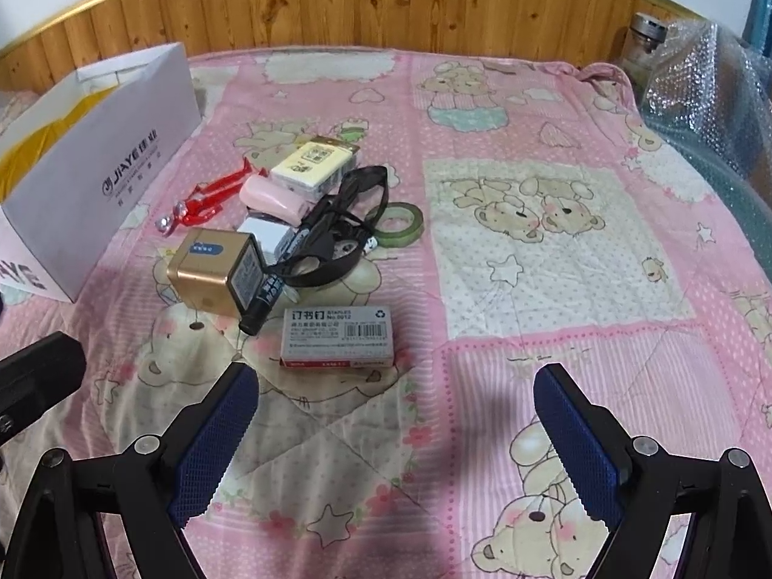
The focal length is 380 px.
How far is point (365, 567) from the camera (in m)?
0.149
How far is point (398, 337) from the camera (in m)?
0.248
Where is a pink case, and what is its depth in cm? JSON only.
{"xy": [271, 199], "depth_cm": 29.1}
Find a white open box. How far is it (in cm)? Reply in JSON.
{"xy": [89, 177], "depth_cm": 25.1}
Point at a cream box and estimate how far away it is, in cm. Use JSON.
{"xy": [310, 163], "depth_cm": 33.8}
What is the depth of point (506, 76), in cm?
55.0
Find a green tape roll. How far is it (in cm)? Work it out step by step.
Pixel: (399, 224)
Edge pixels: (380, 221), (422, 233)
Size in pixels = √((422 - 380)² + (233 - 221)²) = 44 px
Physical size ≈ 3.7 cm
Distance = focal length × physical size / size in pixels = 380 × 3.7 / 44 = 32.0 cm
